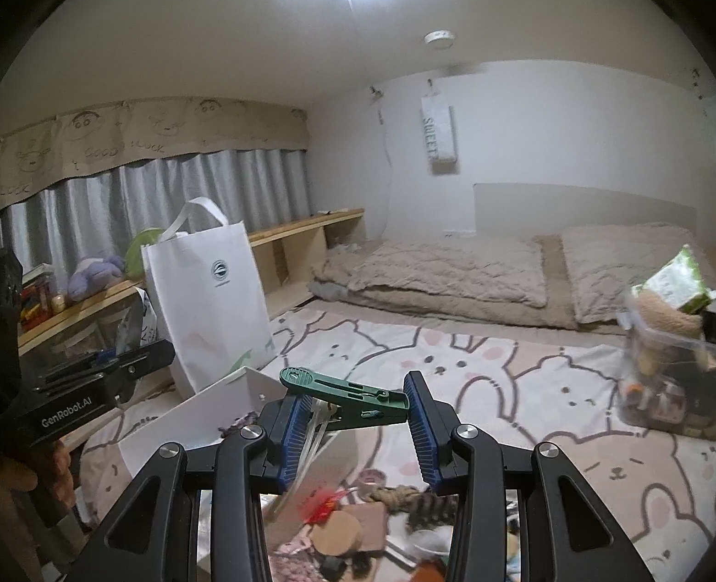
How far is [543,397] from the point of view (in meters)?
0.448

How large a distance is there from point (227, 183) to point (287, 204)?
35.0 cm

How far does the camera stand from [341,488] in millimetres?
357

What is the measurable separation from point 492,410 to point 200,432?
21.79 inches

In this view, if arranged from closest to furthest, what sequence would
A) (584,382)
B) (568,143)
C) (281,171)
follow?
1. (584,382)
2. (568,143)
3. (281,171)

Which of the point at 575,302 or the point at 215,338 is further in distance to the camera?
the point at 575,302

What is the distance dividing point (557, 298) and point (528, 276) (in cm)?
11.7

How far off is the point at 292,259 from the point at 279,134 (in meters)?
0.667

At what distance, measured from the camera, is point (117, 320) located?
0.577m

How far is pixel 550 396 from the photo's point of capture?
17.53 inches

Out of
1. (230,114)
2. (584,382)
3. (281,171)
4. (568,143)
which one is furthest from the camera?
(281,171)

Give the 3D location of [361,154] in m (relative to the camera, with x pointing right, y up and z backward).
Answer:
(0.019, 0.684, -1.300)

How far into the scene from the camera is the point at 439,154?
102.3 centimetres

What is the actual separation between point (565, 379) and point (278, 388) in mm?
598

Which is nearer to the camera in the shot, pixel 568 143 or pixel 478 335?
pixel 478 335

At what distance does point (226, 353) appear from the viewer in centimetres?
56.7

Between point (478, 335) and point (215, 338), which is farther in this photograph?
point (478, 335)

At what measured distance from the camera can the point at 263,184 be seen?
47.96 inches

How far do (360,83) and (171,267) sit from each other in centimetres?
120.3

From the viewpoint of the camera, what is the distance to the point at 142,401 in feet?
1.719

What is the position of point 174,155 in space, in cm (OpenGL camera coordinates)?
(-69.1, 52.4, -81.9)

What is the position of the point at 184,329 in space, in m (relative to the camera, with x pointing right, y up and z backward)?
(-0.352, -0.075, -0.494)

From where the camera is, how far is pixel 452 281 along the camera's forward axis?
86.6cm
